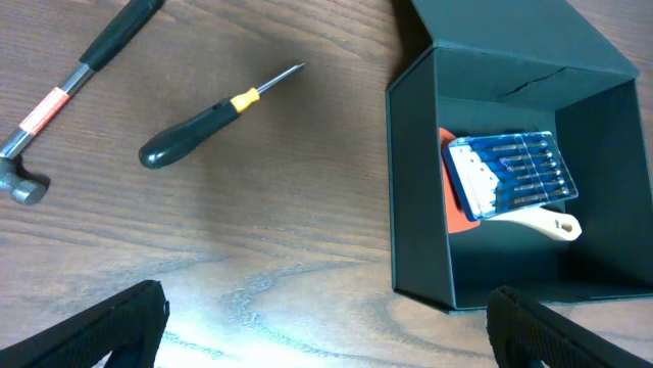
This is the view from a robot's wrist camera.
(1) If you push the screwdriver located at (173, 143) sideways from its left side, as seen from the camera, does it move away from the gripper or toward the gripper?
Solution: toward the gripper
(2) If you cut the photo vertically between the screwdriver located at (173, 143) and the hammer located at (26, 189), would the hammer located at (26, 189) be on the right-hand piece?
Solution: no
(3) Is a small rightward camera yaw a good way to centre the hammer located at (26, 189)?
Solution: no
